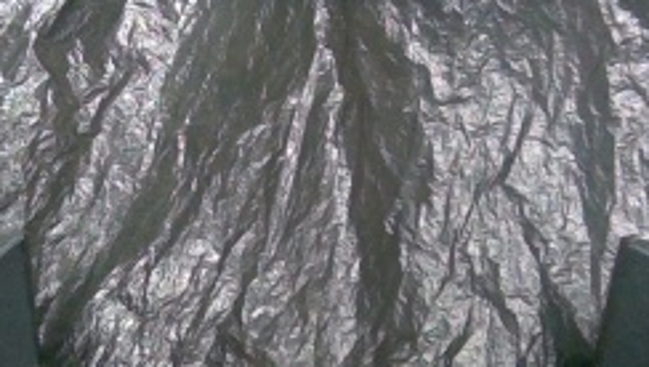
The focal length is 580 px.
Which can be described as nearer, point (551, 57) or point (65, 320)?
point (65, 320)

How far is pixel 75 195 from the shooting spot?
118 mm

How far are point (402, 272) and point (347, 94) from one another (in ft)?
0.14

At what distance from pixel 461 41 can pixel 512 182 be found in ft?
0.13

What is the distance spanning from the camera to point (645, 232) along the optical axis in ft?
0.42

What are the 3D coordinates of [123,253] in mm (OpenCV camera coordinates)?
(-41, 14, 114)

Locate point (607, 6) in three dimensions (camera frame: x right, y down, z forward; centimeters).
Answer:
(7.1, -4.5, 15.8)

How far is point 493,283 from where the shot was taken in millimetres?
121

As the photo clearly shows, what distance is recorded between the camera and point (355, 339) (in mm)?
111

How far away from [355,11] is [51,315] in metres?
0.10

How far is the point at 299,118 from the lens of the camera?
133 mm

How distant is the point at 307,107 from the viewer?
0.13 m

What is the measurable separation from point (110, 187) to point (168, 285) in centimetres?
2.6

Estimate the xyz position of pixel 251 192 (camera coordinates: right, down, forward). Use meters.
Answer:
(-0.016, 0.002, 0.123)

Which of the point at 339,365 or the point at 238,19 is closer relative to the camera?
the point at 339,365

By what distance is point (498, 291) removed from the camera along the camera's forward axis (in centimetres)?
12.0

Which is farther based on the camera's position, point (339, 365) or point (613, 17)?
point (613, 17)

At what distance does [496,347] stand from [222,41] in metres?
0.09

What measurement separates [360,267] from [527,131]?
52 mm

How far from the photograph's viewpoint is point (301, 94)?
135 millimetres

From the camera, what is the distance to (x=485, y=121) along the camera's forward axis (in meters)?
0.14
